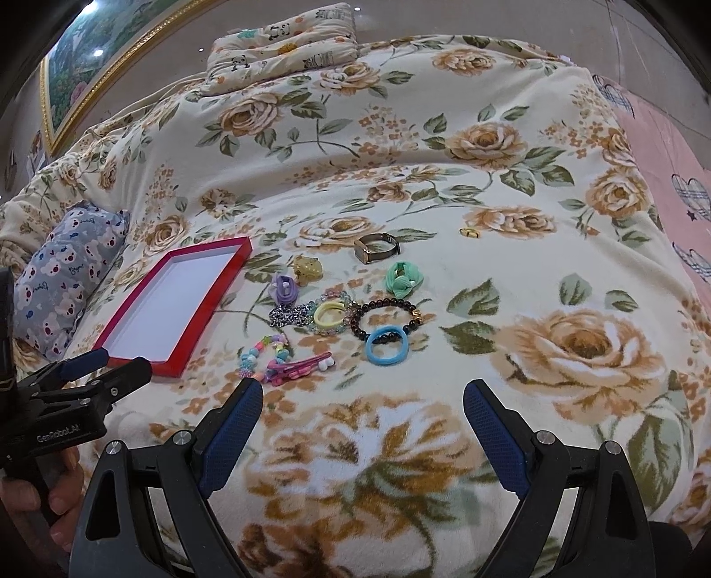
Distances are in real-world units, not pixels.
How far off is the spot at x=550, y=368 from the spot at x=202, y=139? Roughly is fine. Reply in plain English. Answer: From the spot at x=202, y=139 to the spot at x=550, y=368 it is 83 cm.
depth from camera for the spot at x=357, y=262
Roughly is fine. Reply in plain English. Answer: The distance from the camera to the spot at x=357, y=262 is 36 cm.
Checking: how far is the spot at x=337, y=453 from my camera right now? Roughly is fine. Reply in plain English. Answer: The z-distance from the camera to the spot at x=337, y=453 is 17 cm.
